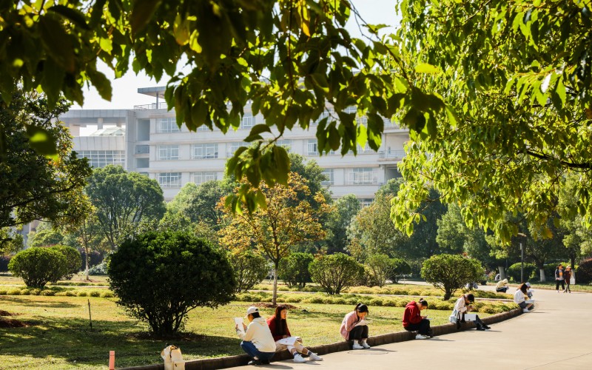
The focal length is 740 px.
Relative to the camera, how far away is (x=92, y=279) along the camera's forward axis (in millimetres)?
53062

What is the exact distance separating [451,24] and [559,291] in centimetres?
3438

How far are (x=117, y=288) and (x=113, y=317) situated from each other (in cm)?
601

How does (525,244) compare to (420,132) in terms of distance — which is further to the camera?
(525,244)

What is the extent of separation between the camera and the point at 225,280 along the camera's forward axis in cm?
1525

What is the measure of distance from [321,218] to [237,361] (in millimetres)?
55019

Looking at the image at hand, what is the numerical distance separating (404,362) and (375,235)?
47.3 meters

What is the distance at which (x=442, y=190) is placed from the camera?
39.4 feet

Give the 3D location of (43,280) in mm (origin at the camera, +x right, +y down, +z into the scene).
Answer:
(-11237, 4261, 33000)

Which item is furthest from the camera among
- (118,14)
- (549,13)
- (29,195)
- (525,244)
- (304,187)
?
(525,244)

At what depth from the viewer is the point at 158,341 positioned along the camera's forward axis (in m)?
14.8

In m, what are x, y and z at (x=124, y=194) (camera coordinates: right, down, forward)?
(-17.11, 1.00, 74.12)

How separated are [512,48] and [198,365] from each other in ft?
21.3

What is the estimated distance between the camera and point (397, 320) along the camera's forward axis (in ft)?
69.6

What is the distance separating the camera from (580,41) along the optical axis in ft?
23.6

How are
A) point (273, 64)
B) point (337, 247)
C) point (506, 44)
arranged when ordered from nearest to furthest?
1. point (273, 64)
2. point (506, 44)
3. point (337, 247)

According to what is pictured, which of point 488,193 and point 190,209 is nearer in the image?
point 488,193

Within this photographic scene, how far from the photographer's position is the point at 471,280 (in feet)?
98.3

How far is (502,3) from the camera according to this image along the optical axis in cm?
873

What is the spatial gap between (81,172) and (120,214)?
56.3 meters

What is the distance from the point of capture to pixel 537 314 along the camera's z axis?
24688 millimetres

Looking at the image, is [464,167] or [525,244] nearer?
[464,167]

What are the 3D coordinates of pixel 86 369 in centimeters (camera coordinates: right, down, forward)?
(-303, 267, 1073)
